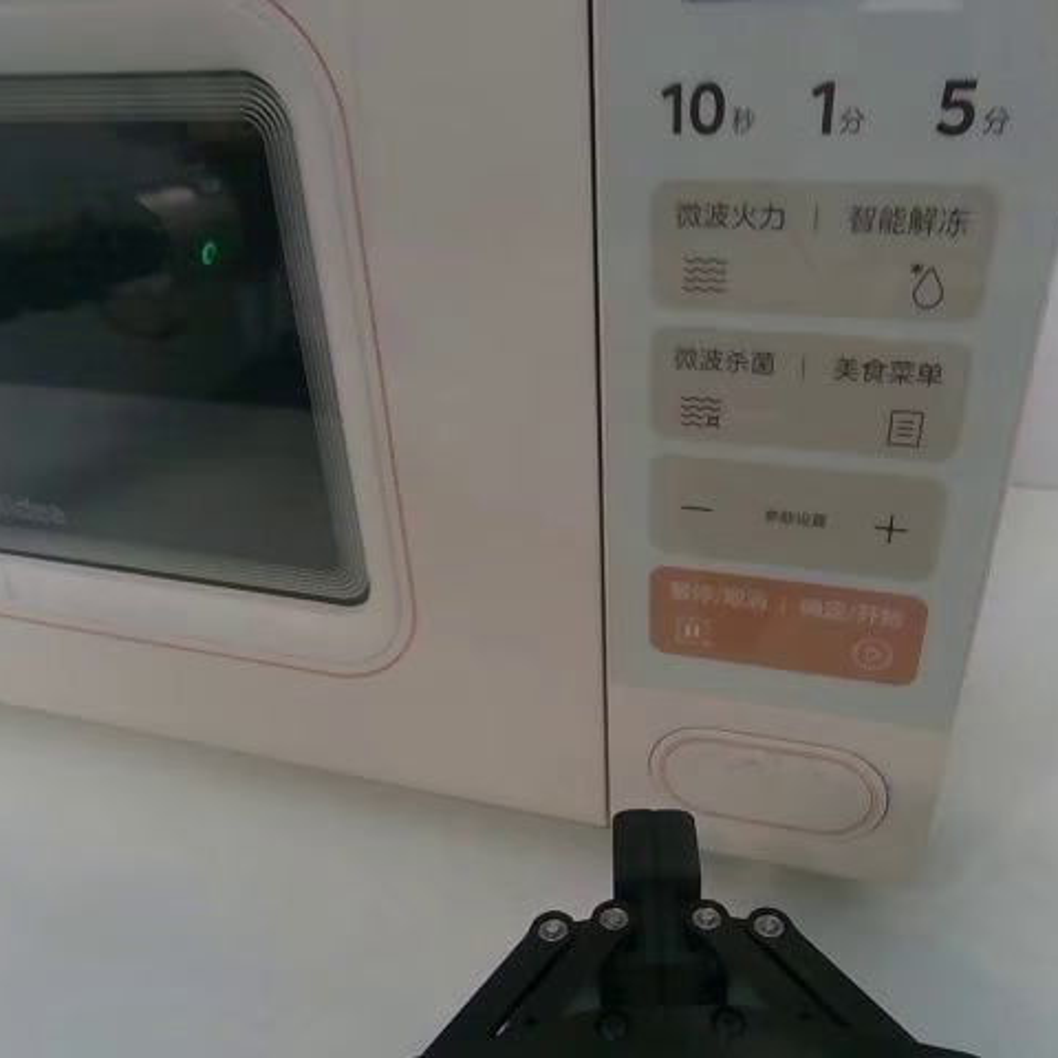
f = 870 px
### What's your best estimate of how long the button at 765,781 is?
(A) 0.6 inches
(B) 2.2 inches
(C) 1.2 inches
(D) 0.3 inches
B

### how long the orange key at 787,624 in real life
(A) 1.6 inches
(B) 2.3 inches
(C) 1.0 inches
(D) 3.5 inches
B

